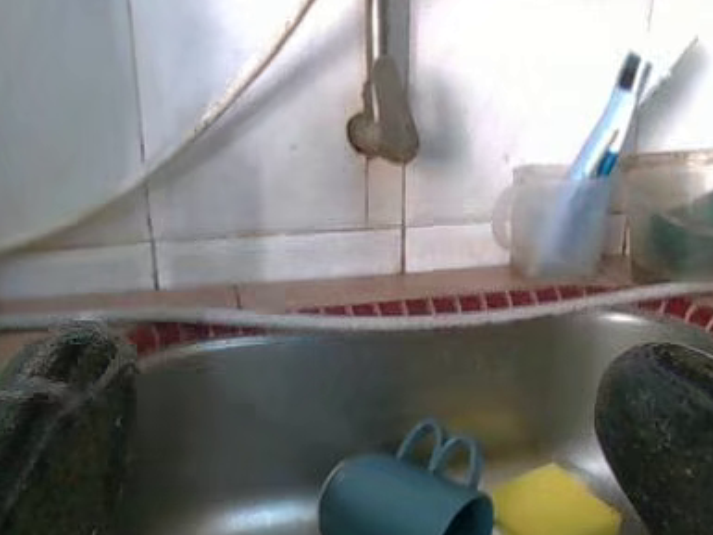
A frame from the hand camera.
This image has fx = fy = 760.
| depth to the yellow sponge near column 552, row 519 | 50.1 centimeters |
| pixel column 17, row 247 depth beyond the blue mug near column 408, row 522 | 7.7 centimeters |
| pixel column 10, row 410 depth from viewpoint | 7.1 centimeters |
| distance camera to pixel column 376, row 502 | 45.1 centimeters |
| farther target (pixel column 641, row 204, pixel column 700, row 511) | Pixel column 641, row 204 |
